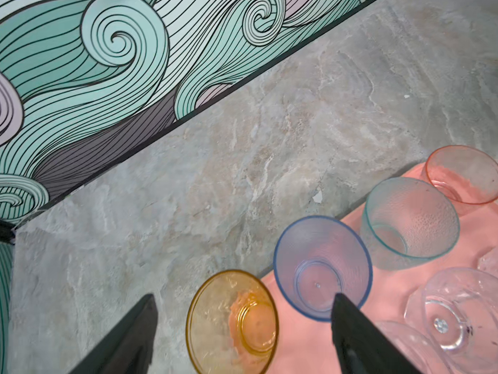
With respect to the gripper tips, the lateral displacement of the salmon-pink tray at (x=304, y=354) is 3.0in to the right.
For the arm to point straight at the salmon-pink tray, its up/down shift in the gripper's own frame is 9.7in down.
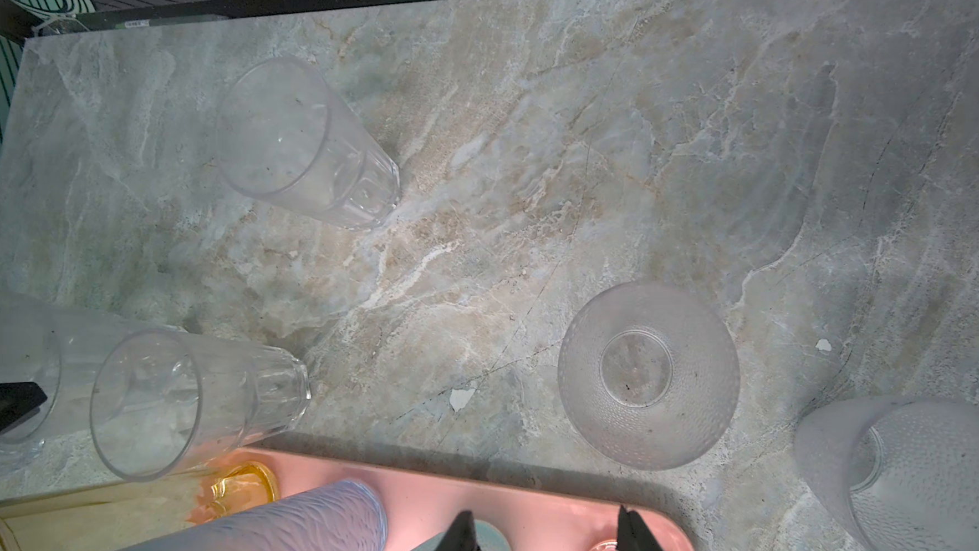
With respect to the gripper tips, the lateral displacement of the salmon-pink tray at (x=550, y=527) is 0.3in to the right.
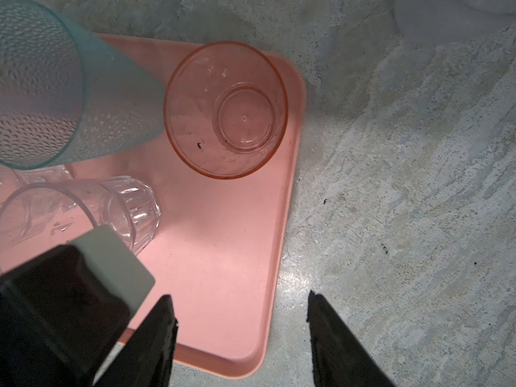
With respect to the gripper tips, the lateral displacement of the salmon-pink tray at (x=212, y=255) is 0.9in to the left.
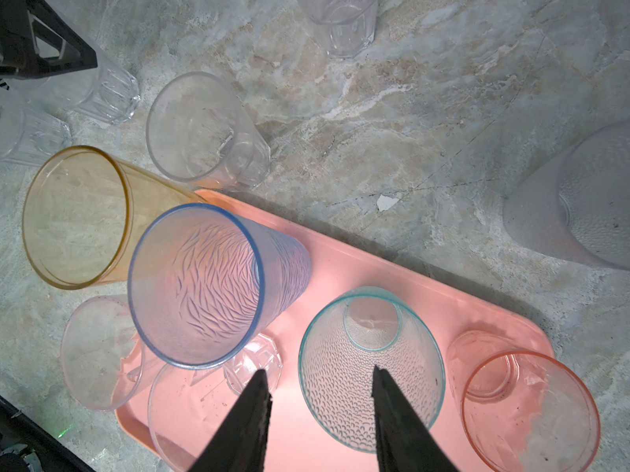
With respect to the gripper tips, the lateral displacement of the salmon-pink tray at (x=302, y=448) is 0.5in to the left.
